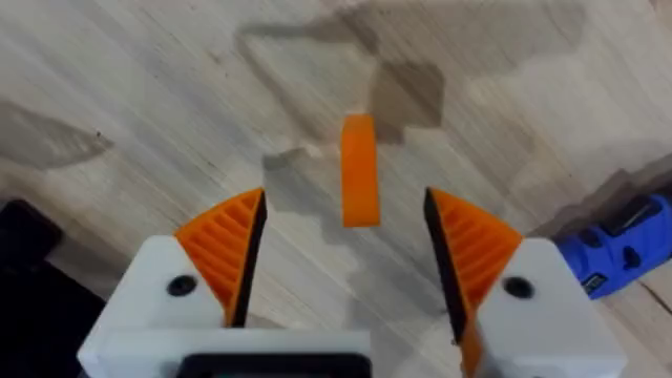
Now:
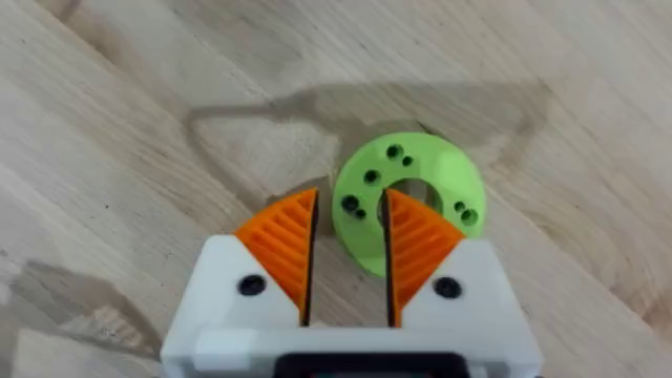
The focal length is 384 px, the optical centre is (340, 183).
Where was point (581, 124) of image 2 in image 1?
out of view
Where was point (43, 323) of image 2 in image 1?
out of view
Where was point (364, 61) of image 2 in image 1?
out of view
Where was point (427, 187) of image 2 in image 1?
out of view
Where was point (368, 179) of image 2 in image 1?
out of view
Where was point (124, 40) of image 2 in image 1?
out of view
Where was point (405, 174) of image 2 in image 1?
out of view
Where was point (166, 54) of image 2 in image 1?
out of view
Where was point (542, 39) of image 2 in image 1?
out of view
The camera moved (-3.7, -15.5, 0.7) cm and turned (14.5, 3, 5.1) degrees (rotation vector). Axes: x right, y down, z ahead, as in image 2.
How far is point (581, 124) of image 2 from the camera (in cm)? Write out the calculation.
In image 1: out of view, so can't triangulate
Depth: about 23.7 cm
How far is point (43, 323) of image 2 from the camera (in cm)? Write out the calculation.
In image 1: out of view, so can't triangulate
Depth: about 24.7 cm
